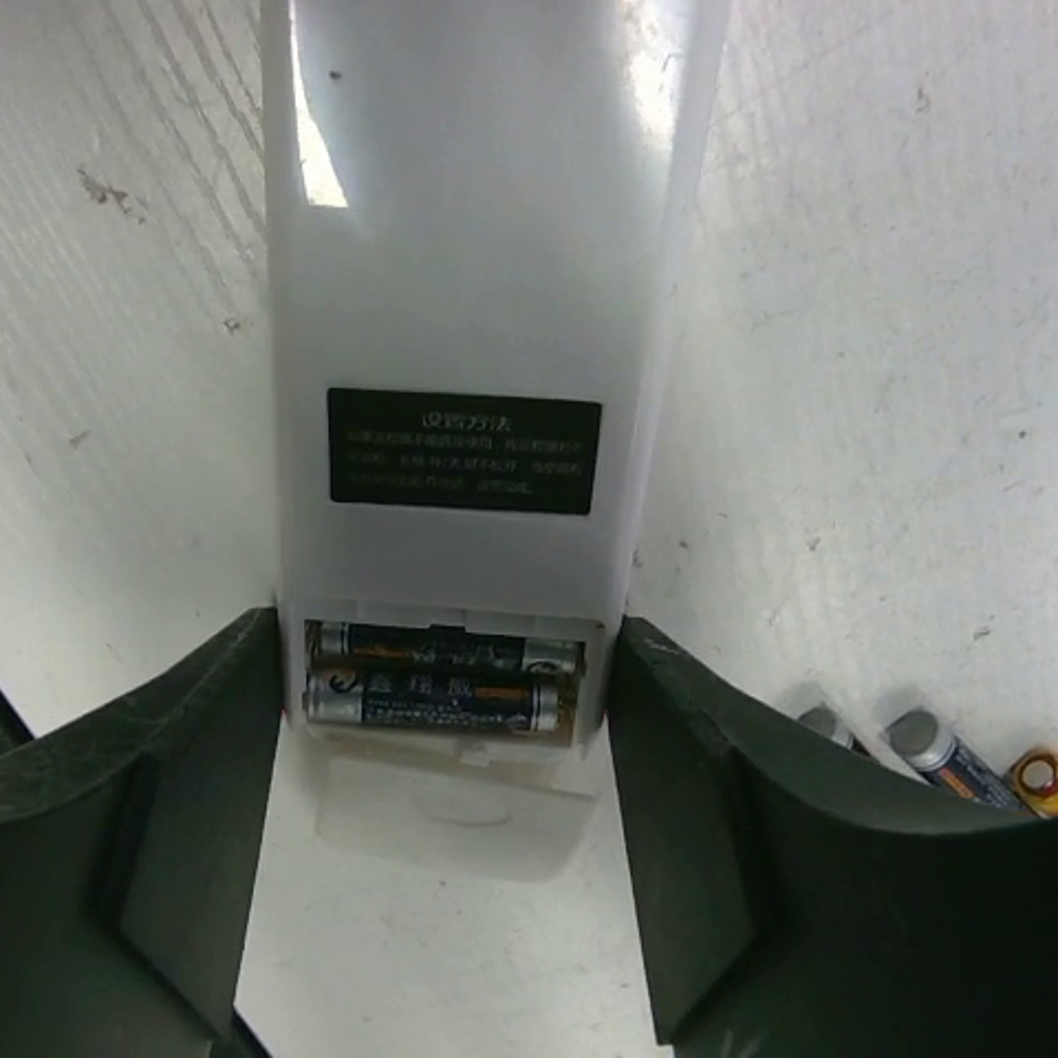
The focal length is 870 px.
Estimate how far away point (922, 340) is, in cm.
12.9
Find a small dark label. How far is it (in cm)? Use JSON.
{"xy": [408, 450], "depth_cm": 12.0}
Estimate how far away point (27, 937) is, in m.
0.060
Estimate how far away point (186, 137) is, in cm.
12.0
